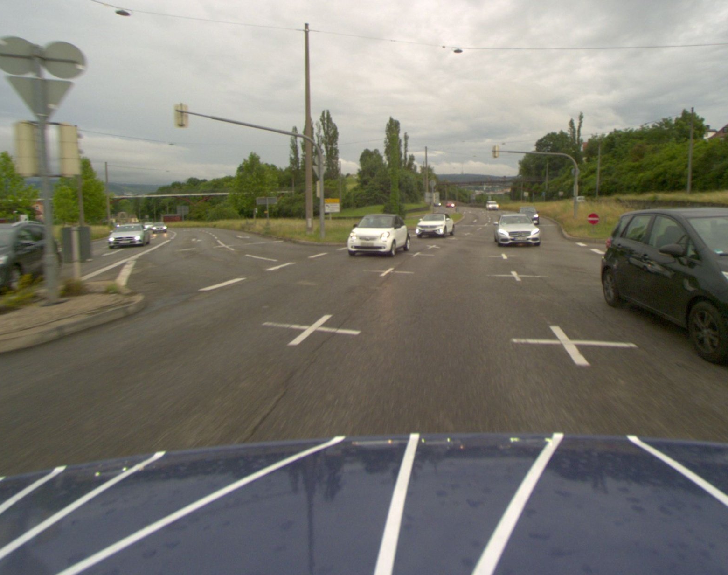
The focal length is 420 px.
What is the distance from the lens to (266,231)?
3352cm

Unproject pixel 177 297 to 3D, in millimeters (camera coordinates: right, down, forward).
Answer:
(-3745, 138, 9370)

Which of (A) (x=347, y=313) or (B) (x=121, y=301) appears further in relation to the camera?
(B) (x=121, y=301)

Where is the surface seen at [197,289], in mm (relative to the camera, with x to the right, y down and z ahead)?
(-3714, -37, 10384)

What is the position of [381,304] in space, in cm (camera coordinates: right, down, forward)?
(36, 28, 792)

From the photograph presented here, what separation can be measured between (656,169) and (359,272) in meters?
61.7

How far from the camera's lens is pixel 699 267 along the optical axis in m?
4.50

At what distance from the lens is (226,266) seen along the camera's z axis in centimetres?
1464

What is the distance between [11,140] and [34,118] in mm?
464

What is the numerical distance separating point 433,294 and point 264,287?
13.0 feet

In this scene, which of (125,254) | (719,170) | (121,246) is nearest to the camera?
(125,254)

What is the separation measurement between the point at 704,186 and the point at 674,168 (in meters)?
8.69

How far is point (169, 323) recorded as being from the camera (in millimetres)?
7364

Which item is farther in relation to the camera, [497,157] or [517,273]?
[497,157]

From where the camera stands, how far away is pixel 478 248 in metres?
18.3

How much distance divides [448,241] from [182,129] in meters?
13.9

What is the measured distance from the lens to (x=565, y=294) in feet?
26.9

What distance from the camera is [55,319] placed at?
7223mm

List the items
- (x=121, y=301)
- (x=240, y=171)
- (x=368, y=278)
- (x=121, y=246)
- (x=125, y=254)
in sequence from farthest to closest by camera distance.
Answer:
(x=240, y=171) → (x=121, y=246) → (x=125, y=254) → (x=368, y=278) → (x=121, y=301)

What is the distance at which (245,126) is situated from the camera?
18894mm

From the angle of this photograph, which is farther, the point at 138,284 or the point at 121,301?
the point at 138,284

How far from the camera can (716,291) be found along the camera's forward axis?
4180 mm

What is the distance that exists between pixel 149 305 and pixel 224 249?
42.4 feet
